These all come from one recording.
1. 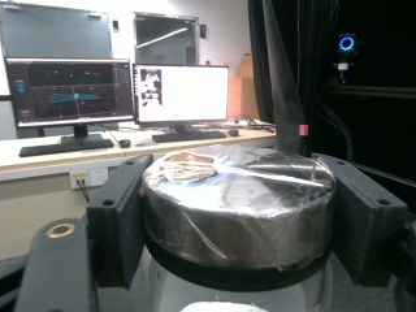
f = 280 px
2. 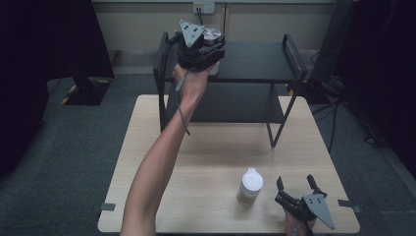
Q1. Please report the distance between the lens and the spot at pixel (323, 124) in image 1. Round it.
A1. 1.4 m

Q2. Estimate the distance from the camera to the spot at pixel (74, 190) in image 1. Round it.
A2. 1.3 m

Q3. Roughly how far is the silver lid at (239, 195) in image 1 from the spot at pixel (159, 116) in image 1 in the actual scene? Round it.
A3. 1.7 m

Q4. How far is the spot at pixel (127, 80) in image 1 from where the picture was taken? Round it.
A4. 1.6 m

